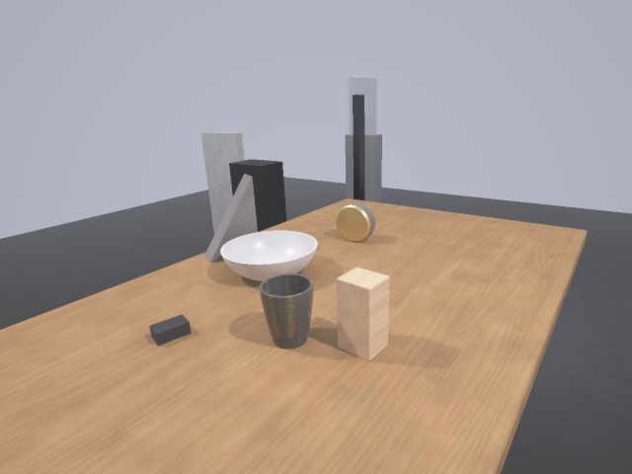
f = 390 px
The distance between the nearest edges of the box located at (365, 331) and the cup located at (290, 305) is 0.032 m.
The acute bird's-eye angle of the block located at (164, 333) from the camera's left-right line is 38 deg.
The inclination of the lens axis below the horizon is 19 deg.
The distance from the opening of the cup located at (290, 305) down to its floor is 0.074 m.
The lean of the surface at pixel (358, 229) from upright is 0 deg.
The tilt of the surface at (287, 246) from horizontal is 52 deg.
